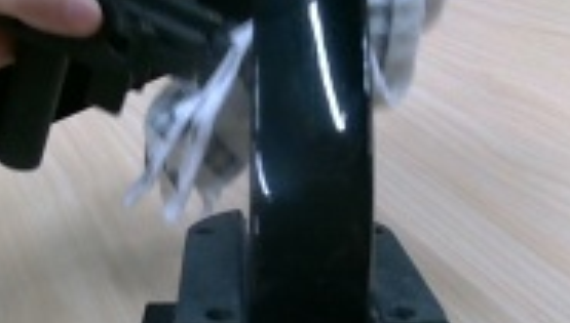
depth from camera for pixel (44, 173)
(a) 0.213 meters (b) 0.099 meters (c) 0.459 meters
(c)
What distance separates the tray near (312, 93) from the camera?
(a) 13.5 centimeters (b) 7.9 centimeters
(b)
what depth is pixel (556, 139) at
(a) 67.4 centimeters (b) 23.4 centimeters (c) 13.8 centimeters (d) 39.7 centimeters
(d)
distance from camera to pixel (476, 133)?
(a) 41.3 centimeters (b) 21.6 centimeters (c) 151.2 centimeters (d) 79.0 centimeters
(a)
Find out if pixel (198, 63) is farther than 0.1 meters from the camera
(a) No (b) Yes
(b)
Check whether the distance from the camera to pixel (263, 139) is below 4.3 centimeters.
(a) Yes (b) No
(b)
